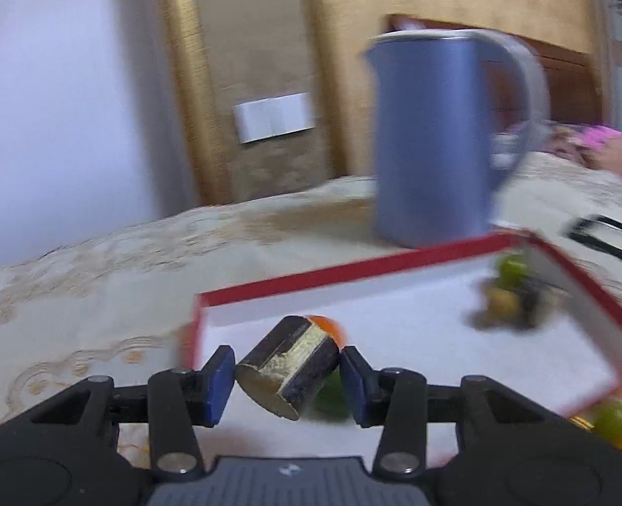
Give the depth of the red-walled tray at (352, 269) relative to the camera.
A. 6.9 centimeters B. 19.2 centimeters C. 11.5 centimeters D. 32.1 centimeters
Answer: D
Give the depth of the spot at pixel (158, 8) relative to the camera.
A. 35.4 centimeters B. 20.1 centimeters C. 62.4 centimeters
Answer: C
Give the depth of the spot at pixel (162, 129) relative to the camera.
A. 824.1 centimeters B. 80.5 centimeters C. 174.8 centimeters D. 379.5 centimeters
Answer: B
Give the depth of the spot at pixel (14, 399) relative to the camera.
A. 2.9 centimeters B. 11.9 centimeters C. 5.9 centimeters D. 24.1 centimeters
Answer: D
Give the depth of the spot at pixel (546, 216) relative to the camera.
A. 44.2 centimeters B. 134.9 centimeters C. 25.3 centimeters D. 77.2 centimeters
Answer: A
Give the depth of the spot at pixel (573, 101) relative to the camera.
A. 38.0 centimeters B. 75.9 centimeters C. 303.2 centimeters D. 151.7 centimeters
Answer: D
